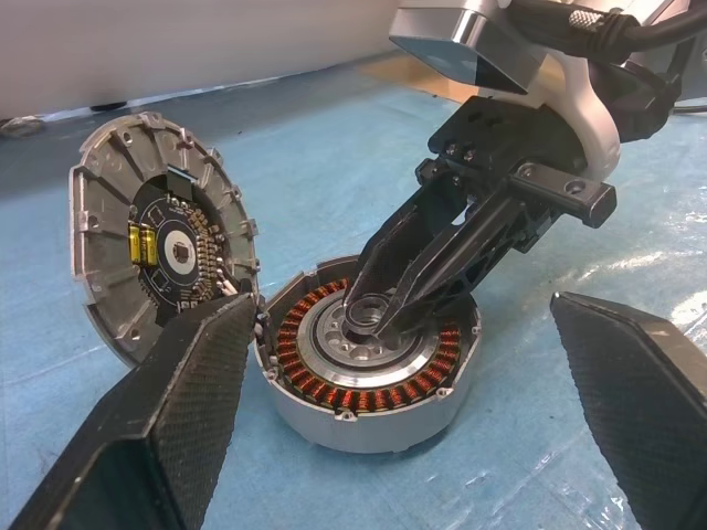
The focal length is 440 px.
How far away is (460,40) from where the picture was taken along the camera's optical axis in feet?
0.426

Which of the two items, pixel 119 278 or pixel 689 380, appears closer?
pixel 689 380

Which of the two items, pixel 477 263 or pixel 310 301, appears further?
pixel 310 301

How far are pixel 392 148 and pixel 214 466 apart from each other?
373mm

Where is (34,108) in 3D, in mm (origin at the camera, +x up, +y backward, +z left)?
(207, -546, 407)

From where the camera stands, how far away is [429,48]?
146mm

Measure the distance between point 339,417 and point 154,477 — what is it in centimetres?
9.3

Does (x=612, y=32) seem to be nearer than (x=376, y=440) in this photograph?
Yes

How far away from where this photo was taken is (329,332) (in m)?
0.182

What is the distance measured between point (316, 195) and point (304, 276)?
0.149 meters

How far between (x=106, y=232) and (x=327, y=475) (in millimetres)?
112

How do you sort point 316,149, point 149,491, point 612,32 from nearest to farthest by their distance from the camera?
point 149,491, point 612,32, point 316,149

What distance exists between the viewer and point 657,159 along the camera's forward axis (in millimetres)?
356

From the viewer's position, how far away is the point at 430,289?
0.533 ft

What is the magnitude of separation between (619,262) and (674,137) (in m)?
0.225

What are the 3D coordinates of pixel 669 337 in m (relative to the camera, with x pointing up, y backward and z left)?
(-0.011, -0.073, -0.053)

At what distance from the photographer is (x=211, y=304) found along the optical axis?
3.62 inches

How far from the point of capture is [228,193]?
0.180m

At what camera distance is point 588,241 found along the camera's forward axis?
271 millimetres

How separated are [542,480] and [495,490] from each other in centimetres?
1.8

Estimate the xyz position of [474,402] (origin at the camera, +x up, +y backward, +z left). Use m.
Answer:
(-0.055, -0.182, -0.050)

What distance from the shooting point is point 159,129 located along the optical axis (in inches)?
5.61

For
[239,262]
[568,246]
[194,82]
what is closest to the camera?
[239,262]
